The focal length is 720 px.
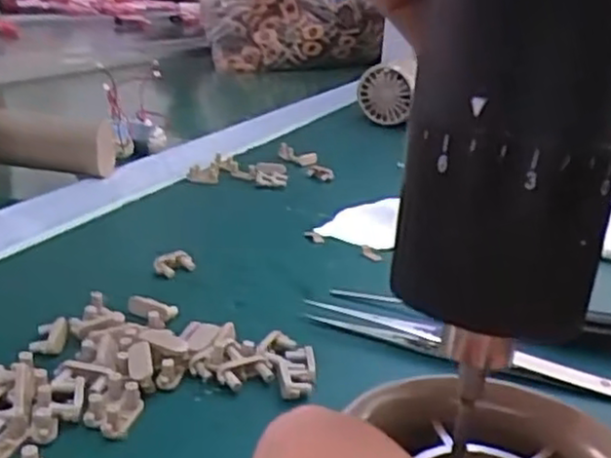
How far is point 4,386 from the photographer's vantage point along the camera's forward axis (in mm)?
218

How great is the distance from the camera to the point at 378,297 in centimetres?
30.7

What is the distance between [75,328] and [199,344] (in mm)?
47

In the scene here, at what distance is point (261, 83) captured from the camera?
0.949m

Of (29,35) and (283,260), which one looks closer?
(283,260)

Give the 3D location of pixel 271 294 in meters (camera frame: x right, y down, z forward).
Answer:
(-0.014, 0.028, 0.305)

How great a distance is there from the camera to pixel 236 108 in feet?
3.333

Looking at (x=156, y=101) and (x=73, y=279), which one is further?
(x=156, y=101)

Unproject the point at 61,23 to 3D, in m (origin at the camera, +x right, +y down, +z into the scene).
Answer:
(-0.422, -0.356, 1.273)

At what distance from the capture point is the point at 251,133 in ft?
1.867

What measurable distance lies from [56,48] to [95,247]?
91.4cm

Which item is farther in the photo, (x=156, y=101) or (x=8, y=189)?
(x=156, y=101)

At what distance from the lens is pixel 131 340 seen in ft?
0.802

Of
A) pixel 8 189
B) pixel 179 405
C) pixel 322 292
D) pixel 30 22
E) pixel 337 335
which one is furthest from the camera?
pixel 30 22

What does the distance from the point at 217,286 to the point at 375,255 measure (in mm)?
84

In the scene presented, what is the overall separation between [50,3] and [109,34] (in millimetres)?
157

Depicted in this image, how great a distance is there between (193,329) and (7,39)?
967 millimetres

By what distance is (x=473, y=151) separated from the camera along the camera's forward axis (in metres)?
0.105

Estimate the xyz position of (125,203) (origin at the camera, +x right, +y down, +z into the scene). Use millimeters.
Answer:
(-98, -14, 399)

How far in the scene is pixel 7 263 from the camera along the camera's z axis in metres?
0.314

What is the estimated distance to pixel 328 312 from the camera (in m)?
0.285

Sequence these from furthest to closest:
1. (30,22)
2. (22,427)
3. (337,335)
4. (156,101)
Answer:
(30,22), (156,101), (337,335), (22,427)
